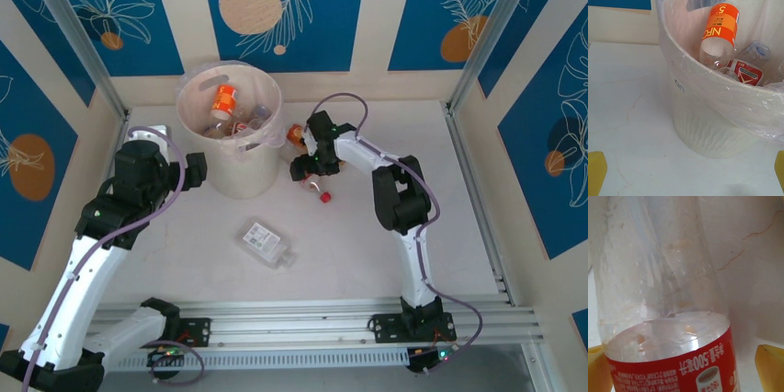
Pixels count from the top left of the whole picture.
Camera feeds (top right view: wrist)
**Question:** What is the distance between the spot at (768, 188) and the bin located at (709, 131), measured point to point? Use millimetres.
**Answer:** About 241 mm.

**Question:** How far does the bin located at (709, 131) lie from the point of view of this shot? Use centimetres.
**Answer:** About 26.7 cm.

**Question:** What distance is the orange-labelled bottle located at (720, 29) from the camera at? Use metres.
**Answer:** About 0.282 m.

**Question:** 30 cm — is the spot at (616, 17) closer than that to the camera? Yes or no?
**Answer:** No.

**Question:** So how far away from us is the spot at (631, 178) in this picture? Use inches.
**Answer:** About 14.6 in.

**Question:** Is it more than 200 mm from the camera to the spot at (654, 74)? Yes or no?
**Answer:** Yes.

